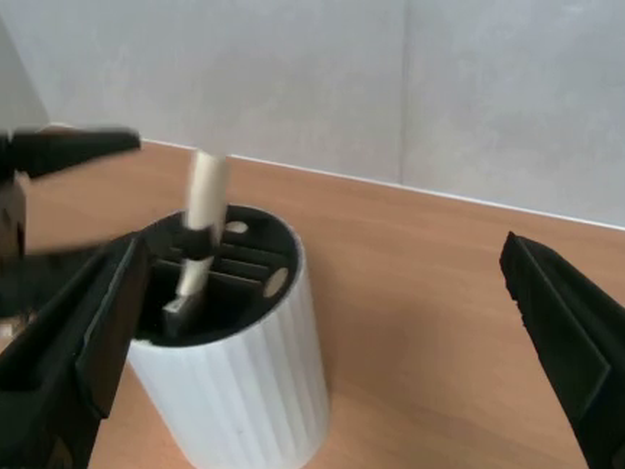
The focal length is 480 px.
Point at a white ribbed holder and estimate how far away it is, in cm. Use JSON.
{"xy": [235, 388], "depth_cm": 30.8}
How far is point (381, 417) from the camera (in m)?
0.464
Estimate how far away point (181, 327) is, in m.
0.285
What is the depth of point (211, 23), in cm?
69.5
